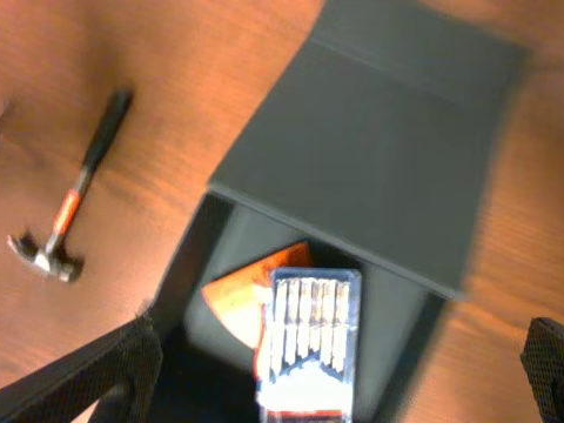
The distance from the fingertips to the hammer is 35.8 centimeters.
